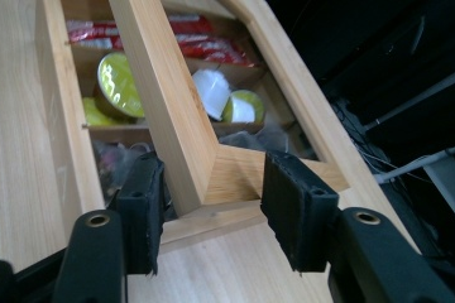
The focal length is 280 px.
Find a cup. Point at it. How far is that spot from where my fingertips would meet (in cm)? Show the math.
Where the fingertips would meet: at (212, 167), depth ~ 11.2 cm
Cup: at (211, 85), depth ~ 24.7 cm
Ahead = object depth - fingertip depth = 24.7 - 11.2 = 13.5 cm
Right of the fingertips ~ 1.0 cm
Down from the fingertips ~ -6.6 cm
Total distance = sqrt(ahead**2 + right**2 + down**2) = sqrt(13.5**2 + 1.0**2 + (-6.6)**2) = 15.1 cm
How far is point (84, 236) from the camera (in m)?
0.06
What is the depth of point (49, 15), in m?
0.20
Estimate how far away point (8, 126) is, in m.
0.22
